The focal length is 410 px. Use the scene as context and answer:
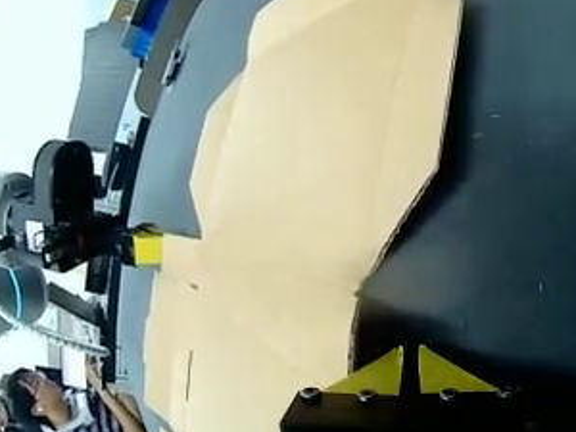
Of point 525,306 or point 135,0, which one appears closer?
point 525,306

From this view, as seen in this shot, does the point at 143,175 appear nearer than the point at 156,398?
No

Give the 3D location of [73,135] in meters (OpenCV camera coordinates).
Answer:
(-1.726, -0.588, 2.818)

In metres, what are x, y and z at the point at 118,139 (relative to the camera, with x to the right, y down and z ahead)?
(-1.176, -0.488, 2.537)

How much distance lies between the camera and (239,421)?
0.21 metres

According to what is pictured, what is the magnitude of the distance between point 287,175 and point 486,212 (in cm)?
11.9

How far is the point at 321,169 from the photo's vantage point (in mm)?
175

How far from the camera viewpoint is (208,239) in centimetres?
29.4

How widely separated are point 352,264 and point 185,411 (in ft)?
0.79

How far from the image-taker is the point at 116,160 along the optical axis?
54.28 inches

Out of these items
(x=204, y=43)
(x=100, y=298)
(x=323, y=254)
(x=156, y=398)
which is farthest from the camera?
(x=100, y=298)

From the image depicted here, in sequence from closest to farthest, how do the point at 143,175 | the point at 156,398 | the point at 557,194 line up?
the point at 557,194 → the point at 156,398 → the point at 143,175

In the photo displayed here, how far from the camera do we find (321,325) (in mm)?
152

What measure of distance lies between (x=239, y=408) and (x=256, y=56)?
0.795ft

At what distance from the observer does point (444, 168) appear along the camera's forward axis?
115mm

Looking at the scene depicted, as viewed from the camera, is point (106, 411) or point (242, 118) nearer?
point (242, 118)

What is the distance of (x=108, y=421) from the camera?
1.40 meters

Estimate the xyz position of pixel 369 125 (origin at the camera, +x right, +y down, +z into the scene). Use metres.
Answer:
(0.030, -0.035, 0.150)

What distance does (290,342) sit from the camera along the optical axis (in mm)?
169

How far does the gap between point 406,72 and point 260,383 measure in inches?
6.17

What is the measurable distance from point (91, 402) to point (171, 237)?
1.54 m

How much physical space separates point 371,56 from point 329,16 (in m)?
0.07

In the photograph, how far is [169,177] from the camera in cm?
48.5
